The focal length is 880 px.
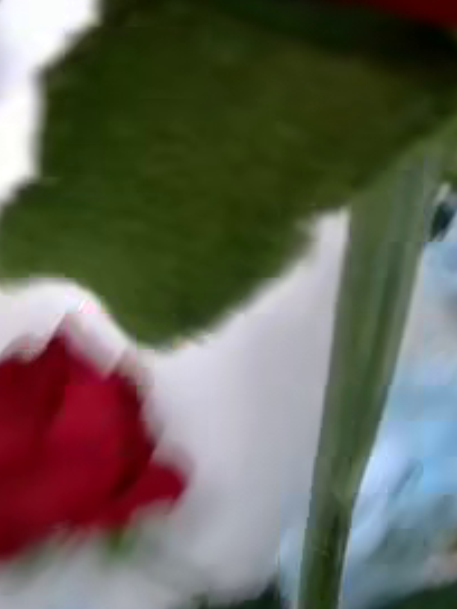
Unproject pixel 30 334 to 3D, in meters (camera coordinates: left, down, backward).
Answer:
(0.083, 0.012, -0.380)

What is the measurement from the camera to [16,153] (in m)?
0.40

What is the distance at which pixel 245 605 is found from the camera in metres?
0.38

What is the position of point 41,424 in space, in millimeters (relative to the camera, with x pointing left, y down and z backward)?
(63, 41, -311)

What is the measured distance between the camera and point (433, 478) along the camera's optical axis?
0.34m

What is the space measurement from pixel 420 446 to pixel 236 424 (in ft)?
0.31

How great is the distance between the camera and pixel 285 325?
429 mm

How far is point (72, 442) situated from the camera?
1.037 ft

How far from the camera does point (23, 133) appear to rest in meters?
0.40

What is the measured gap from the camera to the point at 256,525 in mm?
395

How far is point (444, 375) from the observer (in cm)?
37.7

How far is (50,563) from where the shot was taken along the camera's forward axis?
1.177 ft

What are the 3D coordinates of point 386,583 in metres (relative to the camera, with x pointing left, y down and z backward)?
(-0.064, 0.113, -0.359)
